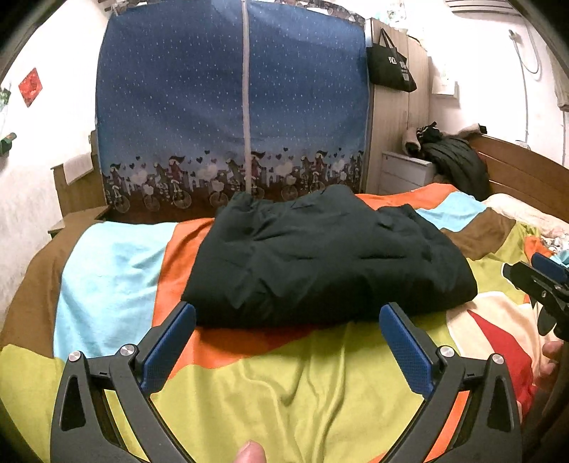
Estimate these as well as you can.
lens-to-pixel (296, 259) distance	0.29 meters.
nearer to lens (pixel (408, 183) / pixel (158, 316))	Pixel (158, 316).
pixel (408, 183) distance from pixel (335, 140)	0.53 meters.
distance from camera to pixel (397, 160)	1.22 meters.
